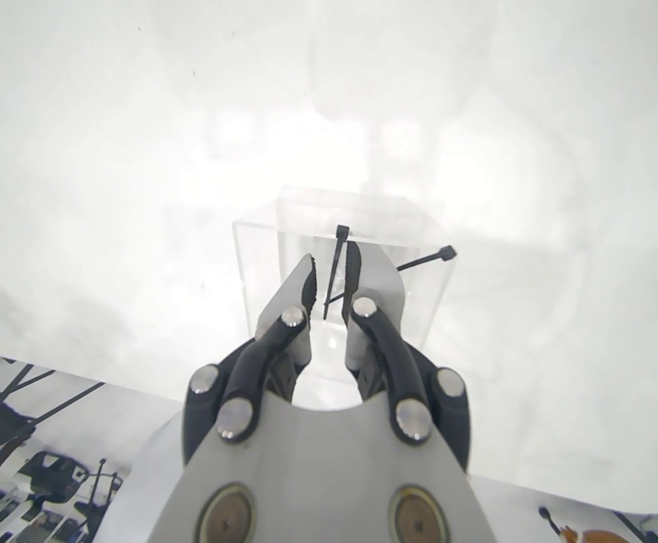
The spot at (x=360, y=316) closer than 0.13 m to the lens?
Yes.
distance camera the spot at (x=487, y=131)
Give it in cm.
9.8 cm.
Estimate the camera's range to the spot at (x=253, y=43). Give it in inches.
3.8 in.
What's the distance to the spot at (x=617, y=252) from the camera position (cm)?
11.0 cm.
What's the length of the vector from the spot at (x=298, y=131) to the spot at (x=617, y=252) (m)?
0.165 m.
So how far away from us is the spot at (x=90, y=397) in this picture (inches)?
77.8 in.
